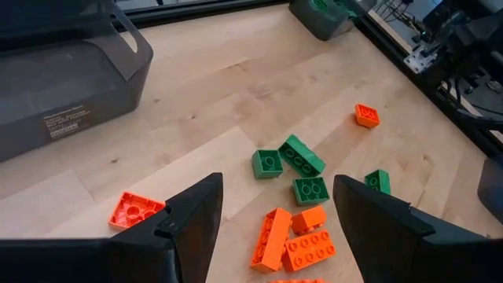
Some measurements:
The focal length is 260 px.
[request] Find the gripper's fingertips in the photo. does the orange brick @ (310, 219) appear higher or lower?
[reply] In the photo, the orange brick @ (310, 219) appears lower than the gripper's fingertips.
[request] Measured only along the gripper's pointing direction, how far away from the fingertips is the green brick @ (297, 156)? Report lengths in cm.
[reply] Still 23.5 cm.
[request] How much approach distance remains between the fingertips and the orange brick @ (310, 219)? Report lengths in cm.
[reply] 15.5 cm more.
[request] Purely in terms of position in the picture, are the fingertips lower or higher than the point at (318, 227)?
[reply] The fingertips are higher in the picture.
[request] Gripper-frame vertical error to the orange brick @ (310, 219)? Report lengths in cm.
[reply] Shift 13.1 cm down.
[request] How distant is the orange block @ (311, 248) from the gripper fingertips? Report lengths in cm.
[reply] I estimate 22.0 cm.
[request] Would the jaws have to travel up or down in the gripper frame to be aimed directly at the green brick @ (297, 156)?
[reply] Go down.
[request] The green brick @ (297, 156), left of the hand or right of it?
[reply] Right, no doubt.
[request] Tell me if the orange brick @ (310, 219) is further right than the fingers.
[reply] Yes
